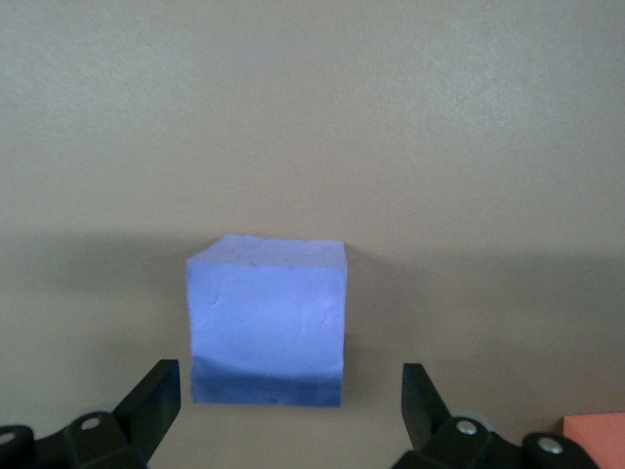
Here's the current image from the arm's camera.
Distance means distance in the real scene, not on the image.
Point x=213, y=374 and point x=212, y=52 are 15 cm apart.
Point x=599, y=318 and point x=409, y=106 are 15 cm apart.
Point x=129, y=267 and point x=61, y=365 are 7 cm apart.
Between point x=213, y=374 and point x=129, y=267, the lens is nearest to point x=213, y=374.
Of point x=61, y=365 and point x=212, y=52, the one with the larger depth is point x=61, y=365.
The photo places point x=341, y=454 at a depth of 22 cm.
